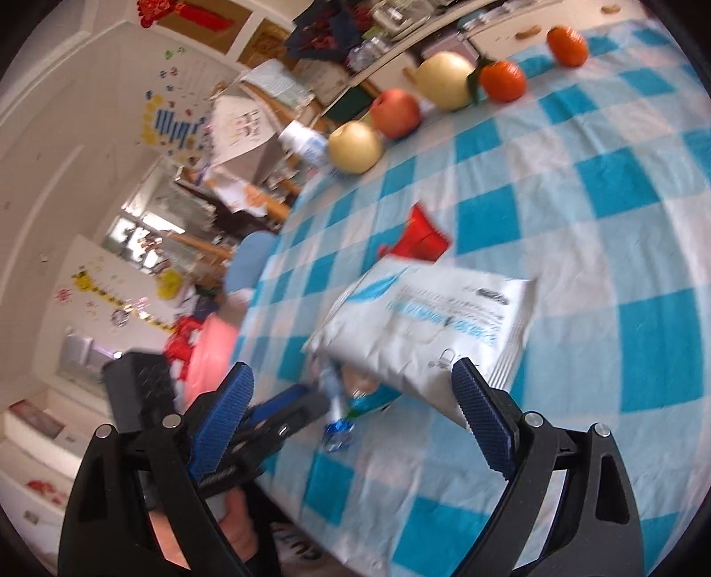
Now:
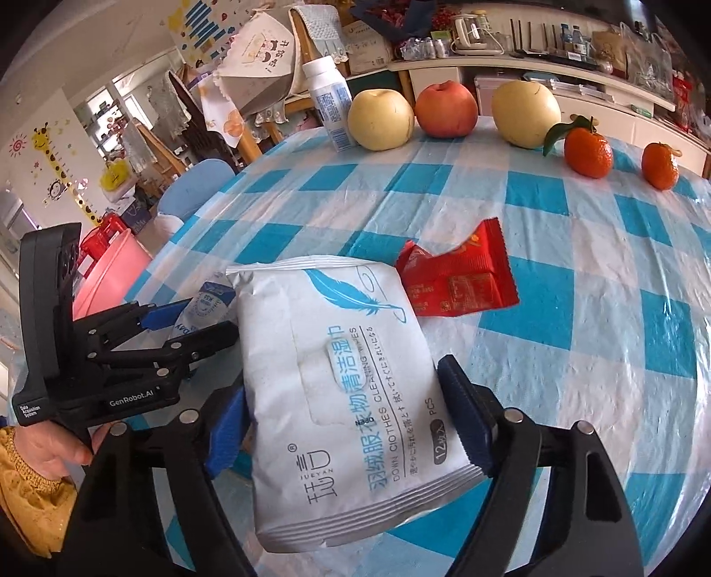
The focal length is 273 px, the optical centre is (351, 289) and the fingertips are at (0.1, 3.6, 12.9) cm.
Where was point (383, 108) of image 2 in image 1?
[349, 140]
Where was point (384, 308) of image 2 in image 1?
[401, 274]
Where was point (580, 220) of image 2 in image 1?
[511, 142]
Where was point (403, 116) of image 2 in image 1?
[367, 138]
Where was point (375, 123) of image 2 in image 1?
[350, 153]
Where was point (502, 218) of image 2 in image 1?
[455, 176]
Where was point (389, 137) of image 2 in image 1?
[366, 158]
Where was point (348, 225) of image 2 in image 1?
[363, 236]
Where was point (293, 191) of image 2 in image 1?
[322, 231]
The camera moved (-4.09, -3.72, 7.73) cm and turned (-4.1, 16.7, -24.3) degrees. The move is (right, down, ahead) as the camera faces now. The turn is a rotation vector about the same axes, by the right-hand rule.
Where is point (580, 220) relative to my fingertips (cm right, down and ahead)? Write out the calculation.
Match in image 1: (511, 142)
Lens distortion: too large to triangulate
Depth by eye ≈ 14.8 cm
Right of the camera ≈ 17.5 cm
Down from the camera ≈ -5.3 cm
From the fingertips = (right, down, depth) - fingertips = (17.5, -5.3, 14.8) - (0.1, 3.6, 12.9) = (17.4, -8.9, 1.9) cm
Is that point where the fingertips would close? no
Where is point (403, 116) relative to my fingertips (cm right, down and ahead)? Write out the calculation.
Match in image 1: (367, 138)
Lens distortion: large, but it has little effect on this depth
Corrected for the turn = (367, 138) rotated by (4.1, -16.7, 24.3) degrees = (356, 117)
Disparity in x = 356 - 403 = -47 px
Pixels from centre = 356 - 351 = 5 px
Depth = (focal length * move right - pixels from centre * move ahead) / disparity = (273 * (-4.09) - 5 * 7.73) / (-47) = (-1116.57 - 38.65) / (-47) = -1155.22 / (-47) = 24.6 cm
Right of the camera ≈ 5.6 cm
Down from the camera ≈ -18.5 cm
From the fingertips = (right, down, depth) - fingertips = (5.6, -18.5, 24.6) - (0.1, 3.6, 12.9) = (5.5, -22.1, 11.7) cm
Is that point where the fingertips would close? no
